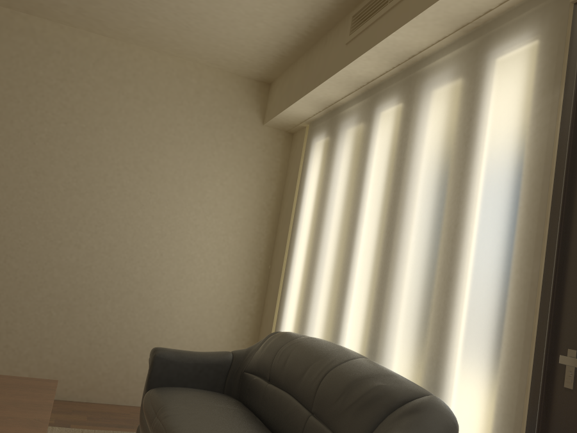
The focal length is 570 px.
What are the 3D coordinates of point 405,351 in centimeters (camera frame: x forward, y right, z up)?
(281, 58, -67)

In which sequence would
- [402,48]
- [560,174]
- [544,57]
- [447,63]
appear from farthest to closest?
[402,48] → [447,63] → [544,57] → [560,174]

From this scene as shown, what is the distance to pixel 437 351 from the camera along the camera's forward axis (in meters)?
2.56

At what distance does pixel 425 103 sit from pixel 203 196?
2483 mm

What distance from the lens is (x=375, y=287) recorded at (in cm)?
322

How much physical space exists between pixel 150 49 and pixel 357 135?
2.18m

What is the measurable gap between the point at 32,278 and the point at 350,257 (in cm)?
261

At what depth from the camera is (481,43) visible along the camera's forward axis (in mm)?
2718

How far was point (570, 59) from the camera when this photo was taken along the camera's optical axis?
7.12 ft

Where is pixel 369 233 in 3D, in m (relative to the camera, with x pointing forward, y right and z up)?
(3.42, 0.49, -0.10)

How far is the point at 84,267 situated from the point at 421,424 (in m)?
3.39

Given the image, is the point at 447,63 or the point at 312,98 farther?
the point at 312,98

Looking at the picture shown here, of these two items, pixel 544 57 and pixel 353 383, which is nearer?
pixel 544 57

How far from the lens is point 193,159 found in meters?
5.02

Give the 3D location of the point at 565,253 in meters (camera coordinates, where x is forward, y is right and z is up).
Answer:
(2.03, 1.00, -0.14)

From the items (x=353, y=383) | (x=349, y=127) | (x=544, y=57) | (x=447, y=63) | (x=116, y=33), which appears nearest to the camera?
(x=544, y=57)

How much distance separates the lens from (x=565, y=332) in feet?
6.46

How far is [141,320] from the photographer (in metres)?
4.80

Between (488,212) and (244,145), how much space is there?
122 inches

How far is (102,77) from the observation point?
189 inches

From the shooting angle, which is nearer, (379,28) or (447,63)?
(447,63)

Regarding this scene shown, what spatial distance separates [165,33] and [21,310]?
247 centimetres

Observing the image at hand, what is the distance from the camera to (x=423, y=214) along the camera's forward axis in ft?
9.51
